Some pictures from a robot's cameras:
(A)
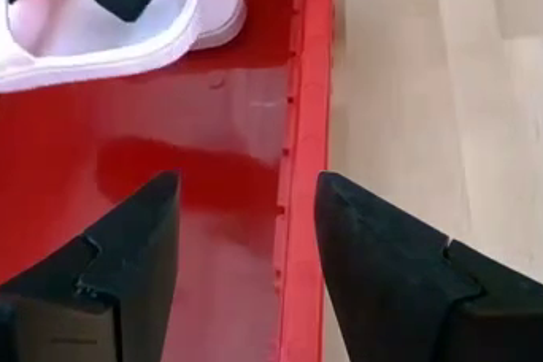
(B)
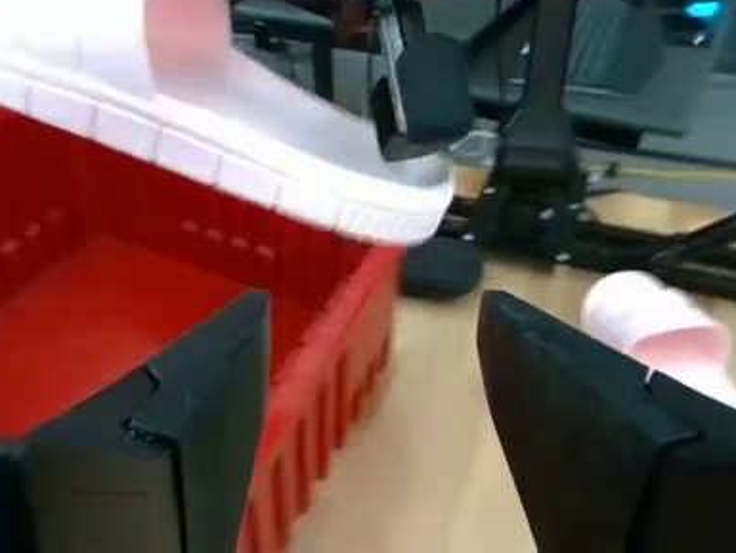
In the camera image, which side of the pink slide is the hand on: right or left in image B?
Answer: right
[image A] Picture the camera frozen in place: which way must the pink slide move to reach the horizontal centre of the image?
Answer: right
